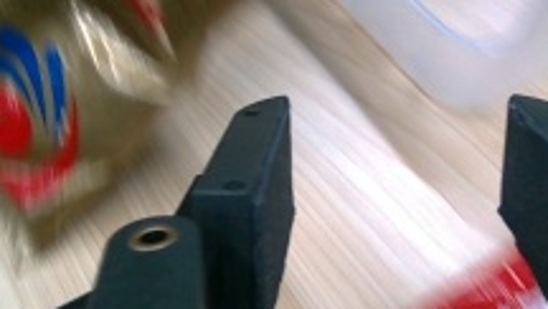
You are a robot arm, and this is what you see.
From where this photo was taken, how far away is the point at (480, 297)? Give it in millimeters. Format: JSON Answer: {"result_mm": 160}
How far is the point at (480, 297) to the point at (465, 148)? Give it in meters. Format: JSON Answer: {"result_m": 0.083}
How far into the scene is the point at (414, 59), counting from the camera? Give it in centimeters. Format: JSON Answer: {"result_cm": 23.2}
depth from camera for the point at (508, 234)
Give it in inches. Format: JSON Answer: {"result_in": 8.1}
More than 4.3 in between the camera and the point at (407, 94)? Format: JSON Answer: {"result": true}
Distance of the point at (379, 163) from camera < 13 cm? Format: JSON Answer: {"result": false}
